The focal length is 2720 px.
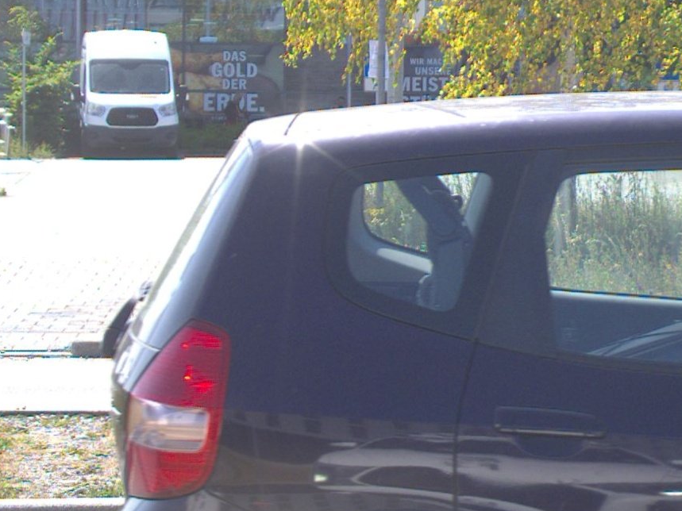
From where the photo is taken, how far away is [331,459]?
5.09 metres

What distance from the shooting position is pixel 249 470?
5053mm

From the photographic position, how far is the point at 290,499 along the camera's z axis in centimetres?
510

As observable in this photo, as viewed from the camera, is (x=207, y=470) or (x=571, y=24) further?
(x=571, y=24)

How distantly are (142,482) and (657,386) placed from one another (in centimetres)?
98

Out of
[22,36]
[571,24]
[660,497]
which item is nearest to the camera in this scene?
[660,497]

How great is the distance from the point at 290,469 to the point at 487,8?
59.7 ft

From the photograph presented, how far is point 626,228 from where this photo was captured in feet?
18.1

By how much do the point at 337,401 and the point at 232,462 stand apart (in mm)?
229

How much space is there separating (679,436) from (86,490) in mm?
1109

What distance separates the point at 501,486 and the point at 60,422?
2.75 ft

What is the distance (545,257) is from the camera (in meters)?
5.46

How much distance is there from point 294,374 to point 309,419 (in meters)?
1.04

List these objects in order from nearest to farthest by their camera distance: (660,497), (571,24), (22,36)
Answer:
(660,497)
(571,24)
(22,36)

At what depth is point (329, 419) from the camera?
17.0 feet

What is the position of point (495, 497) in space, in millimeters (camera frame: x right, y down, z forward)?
(288, 447, 5061)

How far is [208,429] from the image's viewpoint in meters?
5.11

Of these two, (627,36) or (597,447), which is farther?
(627,36)

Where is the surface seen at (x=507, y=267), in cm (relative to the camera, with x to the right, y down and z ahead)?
(33, 2, 544)

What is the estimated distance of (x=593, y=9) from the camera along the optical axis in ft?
73.6

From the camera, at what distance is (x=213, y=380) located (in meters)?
5.14

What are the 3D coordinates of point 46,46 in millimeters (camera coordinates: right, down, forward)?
(-7367, -5214, 68359)
